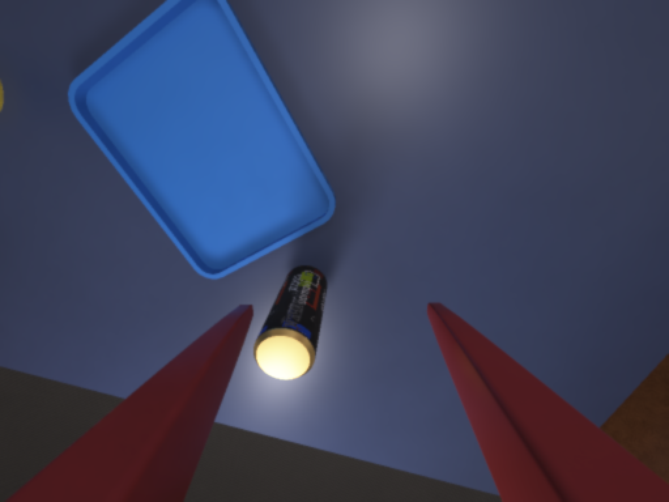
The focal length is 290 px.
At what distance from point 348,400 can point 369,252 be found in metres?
0.24

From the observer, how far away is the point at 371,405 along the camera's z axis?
1.425 ft

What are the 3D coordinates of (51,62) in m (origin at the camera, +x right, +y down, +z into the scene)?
(-0.285, -0.190, 0.291)

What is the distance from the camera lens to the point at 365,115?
29.2 centimetres

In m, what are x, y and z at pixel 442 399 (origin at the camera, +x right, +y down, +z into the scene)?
(0.158, 0.217, 0.422)

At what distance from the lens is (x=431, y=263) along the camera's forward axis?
34.5 centimetres

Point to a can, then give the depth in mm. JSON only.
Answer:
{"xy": [293, 324], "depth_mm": 241}

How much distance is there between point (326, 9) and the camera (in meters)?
0.26

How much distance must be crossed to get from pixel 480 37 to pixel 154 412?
35.2 centimetres

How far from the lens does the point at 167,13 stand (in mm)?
258

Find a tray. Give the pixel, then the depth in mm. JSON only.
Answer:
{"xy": [203, 136], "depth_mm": 305}

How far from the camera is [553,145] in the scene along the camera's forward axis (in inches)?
11.48

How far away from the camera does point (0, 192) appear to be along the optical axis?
1.132 ft

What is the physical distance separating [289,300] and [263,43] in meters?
0.24

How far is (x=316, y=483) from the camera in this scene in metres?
1.79

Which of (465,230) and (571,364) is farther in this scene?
(571,364)

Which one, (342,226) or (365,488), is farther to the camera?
(365,488)

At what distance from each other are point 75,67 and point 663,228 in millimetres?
641
